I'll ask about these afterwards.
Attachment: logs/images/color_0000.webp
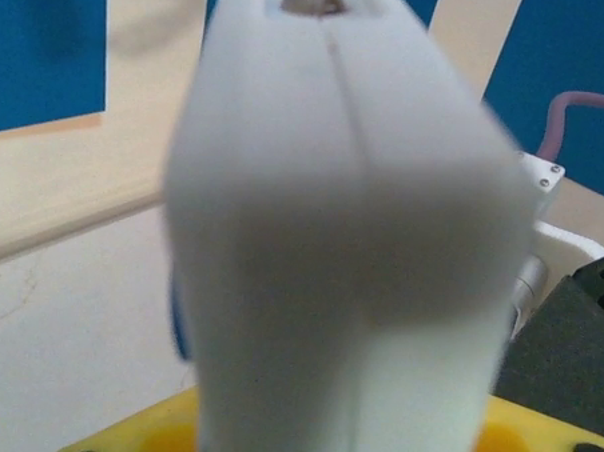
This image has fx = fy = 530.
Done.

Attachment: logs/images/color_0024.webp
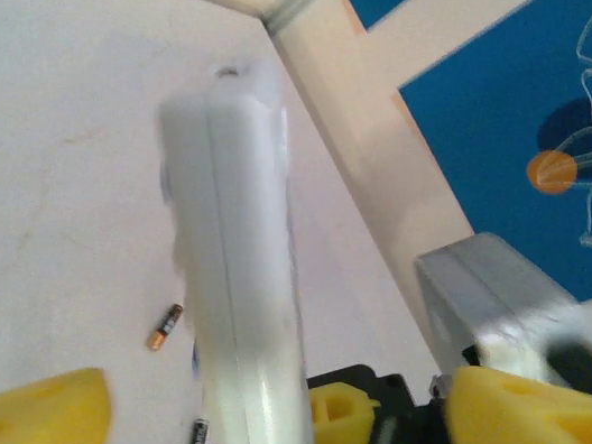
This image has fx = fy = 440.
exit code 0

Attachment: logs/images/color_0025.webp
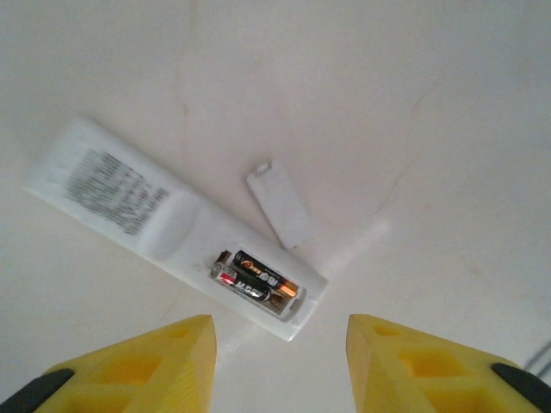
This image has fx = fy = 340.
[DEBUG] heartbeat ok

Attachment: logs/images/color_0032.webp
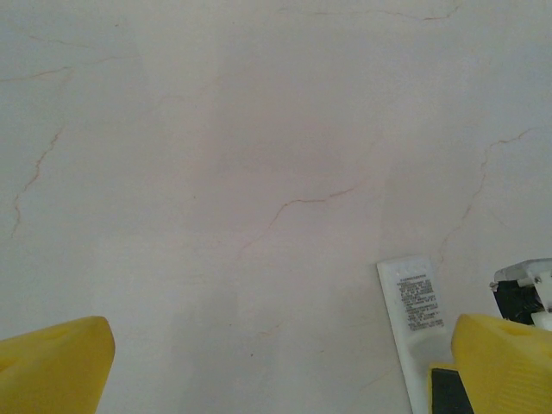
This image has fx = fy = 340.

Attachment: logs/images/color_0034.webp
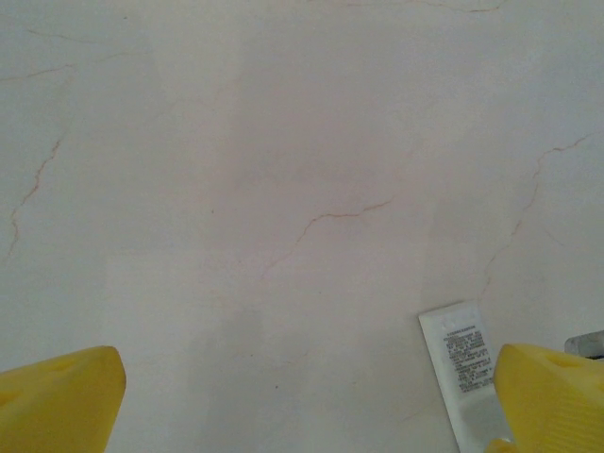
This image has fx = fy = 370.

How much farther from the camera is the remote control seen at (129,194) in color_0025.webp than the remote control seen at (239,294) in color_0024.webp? 10.8 centimetres
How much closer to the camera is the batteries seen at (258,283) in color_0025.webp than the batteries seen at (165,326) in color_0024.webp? 13.6 centimetres
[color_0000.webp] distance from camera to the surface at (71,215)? about 59.2 centimetres
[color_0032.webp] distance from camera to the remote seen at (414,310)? about 28.2 centimetres
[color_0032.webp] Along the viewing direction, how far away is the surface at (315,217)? about 31.0 centimetres
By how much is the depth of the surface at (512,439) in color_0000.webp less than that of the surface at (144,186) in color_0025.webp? 11.8 centimetres
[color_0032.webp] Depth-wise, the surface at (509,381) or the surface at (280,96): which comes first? the surface at (509,381)
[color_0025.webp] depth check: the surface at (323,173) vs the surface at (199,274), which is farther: the surface at (323,173)
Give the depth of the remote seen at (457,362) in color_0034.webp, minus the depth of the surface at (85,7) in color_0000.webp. -21.5 centimetres
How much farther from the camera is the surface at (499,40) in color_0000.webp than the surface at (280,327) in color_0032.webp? 39.3 centimetres
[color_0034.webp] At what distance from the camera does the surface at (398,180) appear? about 32.5 centimetres
